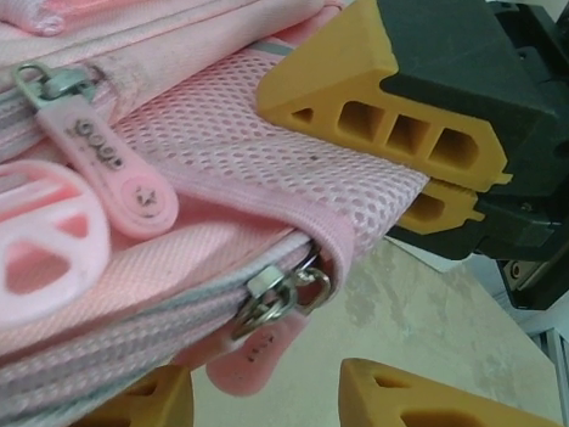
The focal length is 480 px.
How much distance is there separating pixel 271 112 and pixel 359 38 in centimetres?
2.2

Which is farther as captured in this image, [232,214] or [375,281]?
[375,281]

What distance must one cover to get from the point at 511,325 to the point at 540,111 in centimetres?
49.3

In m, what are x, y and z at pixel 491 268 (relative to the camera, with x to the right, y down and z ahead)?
(0.244, 0.065, 0.575)

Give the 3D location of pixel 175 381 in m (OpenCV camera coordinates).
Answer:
(-0.019, 0.029, 0.082)

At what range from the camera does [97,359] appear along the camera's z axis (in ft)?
0.19

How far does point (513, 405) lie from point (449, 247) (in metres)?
0.38

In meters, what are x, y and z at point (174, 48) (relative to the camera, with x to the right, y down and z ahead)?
(-0.022, -0.034, 0.096)

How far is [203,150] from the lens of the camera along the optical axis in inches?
3.53

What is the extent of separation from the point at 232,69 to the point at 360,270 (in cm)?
29.7

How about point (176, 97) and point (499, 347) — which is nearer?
point (176, 97)

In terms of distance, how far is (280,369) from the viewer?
0.881 ft

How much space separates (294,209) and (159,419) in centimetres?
3.8

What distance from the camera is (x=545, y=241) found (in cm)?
11.8

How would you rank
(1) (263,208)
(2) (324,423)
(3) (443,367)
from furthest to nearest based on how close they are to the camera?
(3) (443,367) → (2) (324,423) → (1) (263,208)

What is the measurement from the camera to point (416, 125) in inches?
3.75

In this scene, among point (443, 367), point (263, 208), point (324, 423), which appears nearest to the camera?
point (263, 208)

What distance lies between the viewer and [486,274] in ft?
1.85

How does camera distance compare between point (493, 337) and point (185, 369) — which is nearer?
point (185, 369)

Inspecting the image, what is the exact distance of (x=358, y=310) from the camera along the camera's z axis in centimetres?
35.0

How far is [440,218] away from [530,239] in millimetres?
24

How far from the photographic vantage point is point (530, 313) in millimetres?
583

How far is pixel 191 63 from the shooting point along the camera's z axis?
98 millimetres
